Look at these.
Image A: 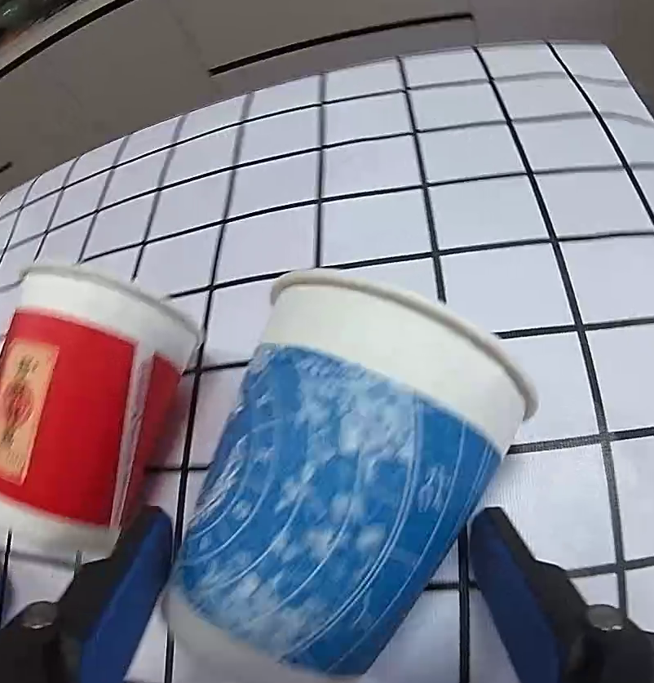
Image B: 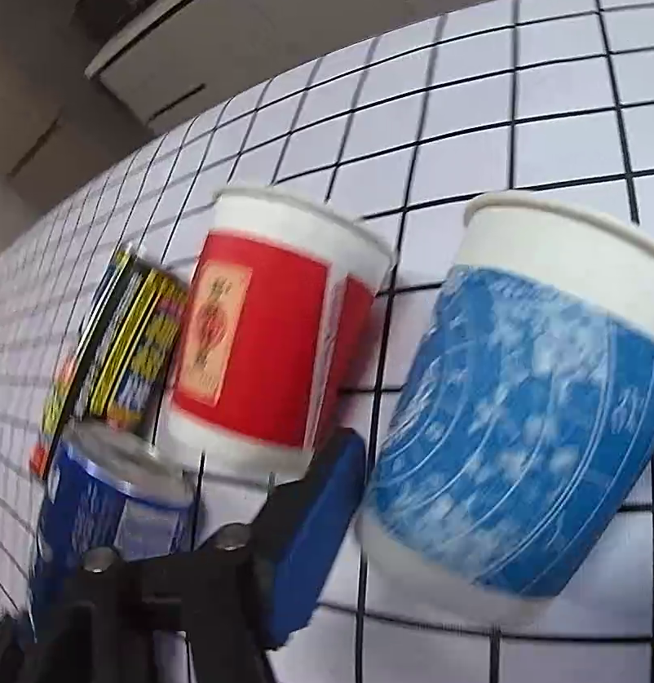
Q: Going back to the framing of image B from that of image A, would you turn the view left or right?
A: left
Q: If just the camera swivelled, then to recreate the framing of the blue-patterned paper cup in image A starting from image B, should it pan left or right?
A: right
